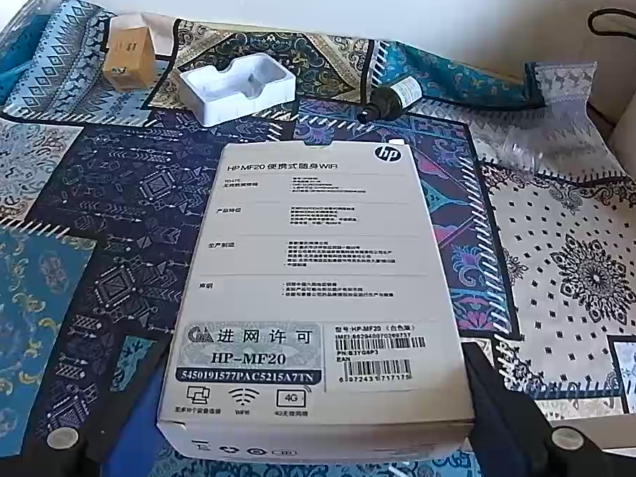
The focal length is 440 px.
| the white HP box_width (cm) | 7.3 |
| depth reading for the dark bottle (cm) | 43.2 |
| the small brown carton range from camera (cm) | 39.2 |
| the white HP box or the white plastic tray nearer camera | white HP box |
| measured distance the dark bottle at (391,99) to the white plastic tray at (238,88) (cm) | 15.9 |
